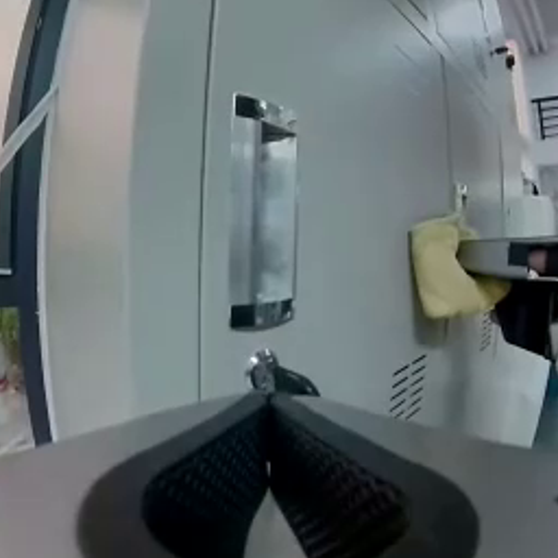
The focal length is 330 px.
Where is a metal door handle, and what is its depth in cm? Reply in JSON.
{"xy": [262, 212], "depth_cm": 15.4}
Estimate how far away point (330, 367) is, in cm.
19.1
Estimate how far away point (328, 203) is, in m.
0.19
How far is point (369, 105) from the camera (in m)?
0.22
